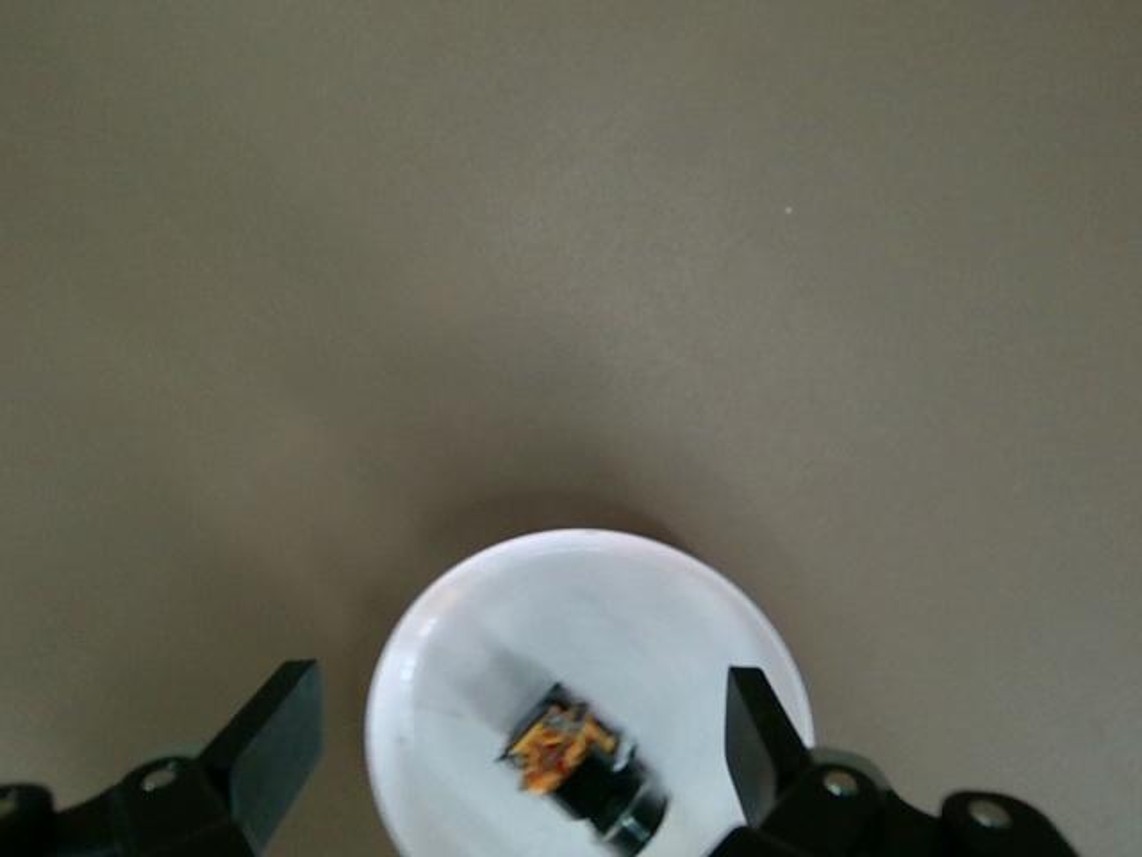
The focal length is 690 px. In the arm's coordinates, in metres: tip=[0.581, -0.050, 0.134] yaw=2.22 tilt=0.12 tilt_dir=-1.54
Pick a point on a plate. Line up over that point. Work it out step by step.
Plate: pixel (587, 606)
Spot straight below the gripper: (576, 559)
Gap right in the picture: about 0.005 m
Gap up in the picture: about -0.020 m
Picture right, in the arm's axes = (cos(yaw), sin(yaw)) = (cos(2.22), sin(2.22)) = (-0.605, 0.797)
Picture up, in the arm's axes = (-sin(yaw), cos(yaw)) = (-0.797, -0.605)
Move = gap right * picture right + gap up * picture up = 0.005 * (-0.605, 0.797) + (-0.020) * (-0.797, -0.605) = (0.013, 0.016) m
Target = tip + move = (0.581, -0.050) + (0.013, 0.016) = (0.594, -0.034) m
Distance to move = sqrt(0.013^2 + 0.016^2) = 0.021 m
Lined up before the move (within 0.02 m)? 0.021 >= 0.02, so no
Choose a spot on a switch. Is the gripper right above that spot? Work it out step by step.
Switch: pixel (580, 772)
Spot straight below the gripper: (576, 559)
Gap right in the picture: about 0.004 m
Gap up in the picture: about -0.078 m
Picture right, in the arm's axes = (cos(yaw), sin(yaw)) = (cos(2.22), sin(2.22)) = (-0.605, 0.797)
Picture up, in the arm's axes = (-sin(yaw), cos(yaw)) = (-0.797, -0.605)
Move = gap right * picture right + gap up * picture up = 0.004 * (-0.605, 0.797) + (-0.078) * (-0.797, -0.605) = (0.060, 0.050) m
Target = tip + move = (0.581, -0.050) + (0.060, 0.050) = (0.641, 0.000) m
Distance to move = sqrt(0.060^2 + 0.050^2) = 0.078 m
Lined up (within 0.02 m)? 0.078 >= 0.02, so no
